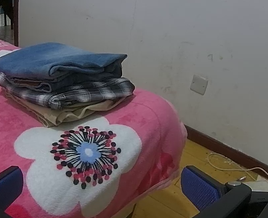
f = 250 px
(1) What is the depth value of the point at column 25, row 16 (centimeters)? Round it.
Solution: Its depth is about 195 cm.
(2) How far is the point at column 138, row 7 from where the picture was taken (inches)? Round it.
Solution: About 52 in from the camera.
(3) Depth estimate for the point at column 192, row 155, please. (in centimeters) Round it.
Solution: Approximately 129 cm.
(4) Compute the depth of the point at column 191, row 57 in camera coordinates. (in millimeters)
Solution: It's roughly 1258 mm from the lens.
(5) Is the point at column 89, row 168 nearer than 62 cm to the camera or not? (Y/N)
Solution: Y
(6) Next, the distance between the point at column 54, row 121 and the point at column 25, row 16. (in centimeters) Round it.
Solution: Looks like 190 cm.
